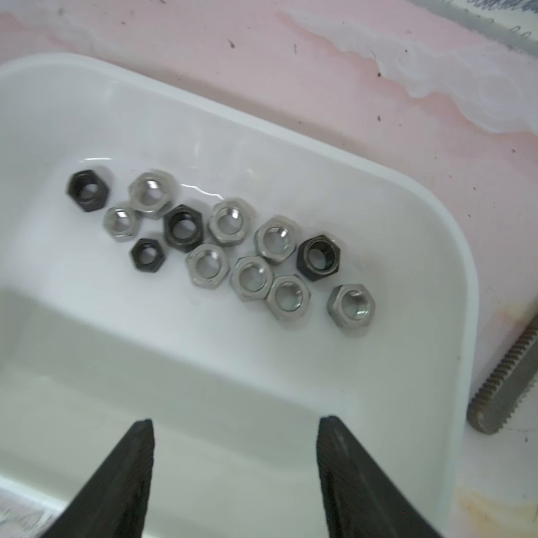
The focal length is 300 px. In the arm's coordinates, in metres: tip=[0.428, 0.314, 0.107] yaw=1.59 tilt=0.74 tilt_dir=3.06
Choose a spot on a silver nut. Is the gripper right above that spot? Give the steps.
Silver nut: pixel (251, 281)
Spot straight below the gripper: (221, 398)
Offset right in the image: about 0.017 m
Offset up in the image: about 0.065 m
Image right, in the arm's axes = (cos(yaw), sin(yaw)) = (cos(1.59), sin(1.59)) = (-0.019, 1.000)
Image up, in the arm's axes = (-sin(yaw), cos(yaw)) = (-1.000, -0.019)
Move = offset right * image right + offset up * image up = 0.017 * (-0.019, 1.000) + 0.065 * (-1.000, -0.019) = (-0.065, 0.016) m
Target = tip + move = (0.428, 0.314) + (-0.065, 0.016) = (0.363, 0.330) m
Length of the move = sqrt((-0.065)^2 + 0.016^2) = 0.067 m
Lined up (within 0.02 m)? 0.067 >= 0.02, so no
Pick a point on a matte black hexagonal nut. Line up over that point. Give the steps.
Matte black hexagonal nut: pixel (86, 185)
Spot straight below the gripper: (221, 398)
Offset right in the image: about -0.089 m
Offset up in the image: about 0.120 m
Image right, in the arm's axes = (cos(yaw), sin(yaw)) = (cos(1.59), sin(1.59)) = (-0.019, 1.000)
Image up, in the arm's axes = (-sin(yaw), cos(yaw)) = (-1.000, -0.019)
Move = offset right * image right + offset up * image up = -0.089 * (-0.019, 1.000) + 0.120 * (-1.000, -0.019) = (-0.118, -0.091) m
Target = tip + move = (0.428, 0.314) + (-0.118, -0.091) = (0.310, 0.223) m
Length of the move = sqrt((-0.118)^2 + (-0.091)^2) = 0.149 m
Lined up already (within 0.02 m)? 0.149 >= 0.02, so no
